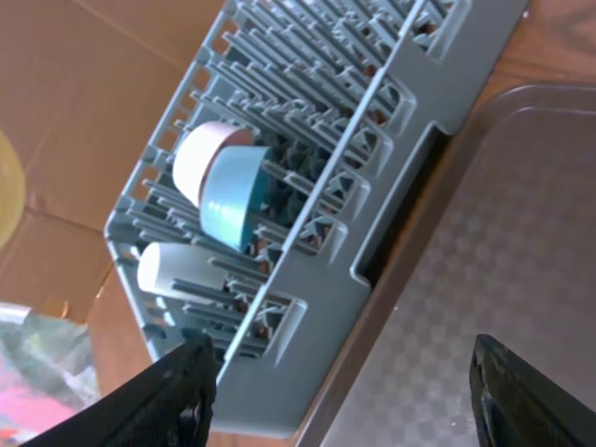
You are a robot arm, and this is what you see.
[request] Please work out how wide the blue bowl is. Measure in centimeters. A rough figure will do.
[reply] 6
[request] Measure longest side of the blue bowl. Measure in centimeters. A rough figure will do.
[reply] 10
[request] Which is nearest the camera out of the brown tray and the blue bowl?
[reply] brown tray
